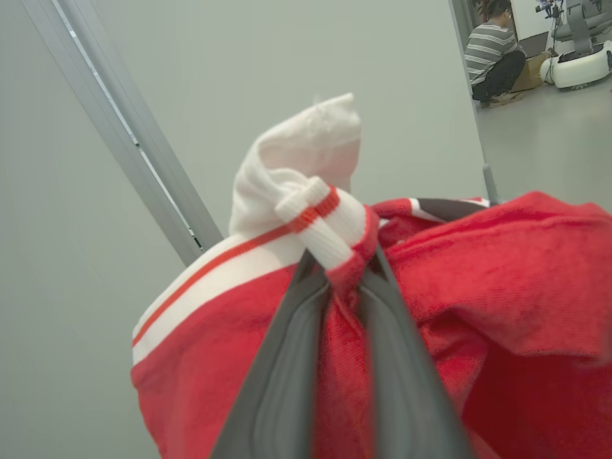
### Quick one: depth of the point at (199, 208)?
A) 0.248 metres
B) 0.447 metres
B

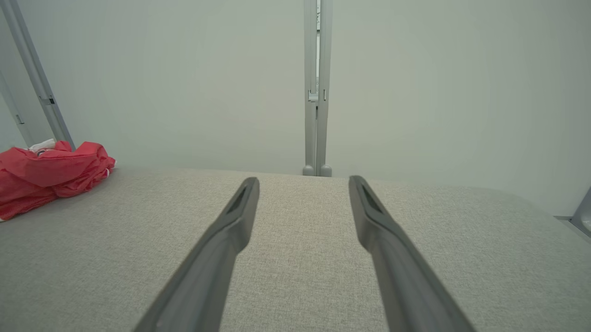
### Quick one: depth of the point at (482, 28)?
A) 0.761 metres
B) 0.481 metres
B

